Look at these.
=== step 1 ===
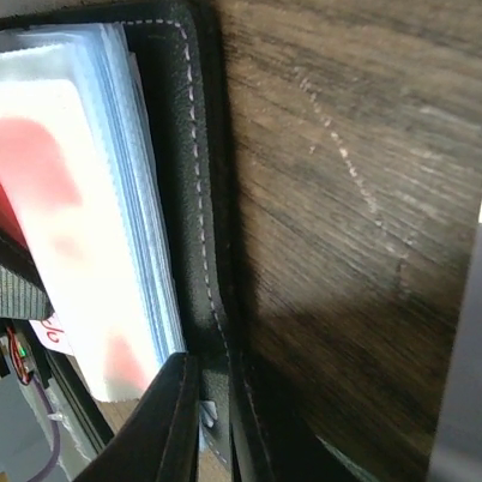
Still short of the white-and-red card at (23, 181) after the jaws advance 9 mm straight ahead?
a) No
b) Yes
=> b) Yes
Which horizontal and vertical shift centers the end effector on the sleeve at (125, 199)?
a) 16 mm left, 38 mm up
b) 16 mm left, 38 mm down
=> a) 16 mm left, 38 mm up
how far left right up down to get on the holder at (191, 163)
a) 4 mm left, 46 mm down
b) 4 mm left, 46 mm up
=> b) 4 mm left, 46 mm up
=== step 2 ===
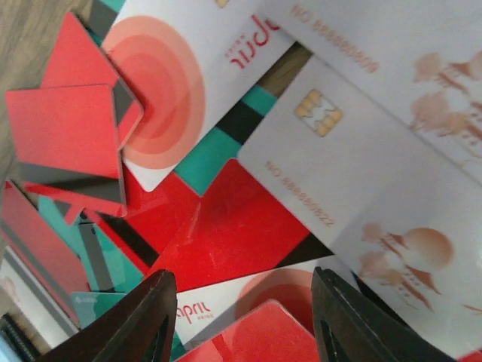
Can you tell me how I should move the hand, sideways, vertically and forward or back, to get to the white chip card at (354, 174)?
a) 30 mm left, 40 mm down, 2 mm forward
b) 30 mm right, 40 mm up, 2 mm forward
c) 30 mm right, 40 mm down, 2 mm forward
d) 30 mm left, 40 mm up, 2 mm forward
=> b) 30 mm right, 40 mm up, 2 mm forward
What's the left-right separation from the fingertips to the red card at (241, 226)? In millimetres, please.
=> 1 mm left
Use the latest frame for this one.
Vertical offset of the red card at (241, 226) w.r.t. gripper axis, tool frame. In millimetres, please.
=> 14 mm up
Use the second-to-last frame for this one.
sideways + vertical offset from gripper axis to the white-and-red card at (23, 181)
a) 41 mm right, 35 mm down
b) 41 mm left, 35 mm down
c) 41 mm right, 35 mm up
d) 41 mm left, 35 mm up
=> d) 41 mm left, 35 mm up
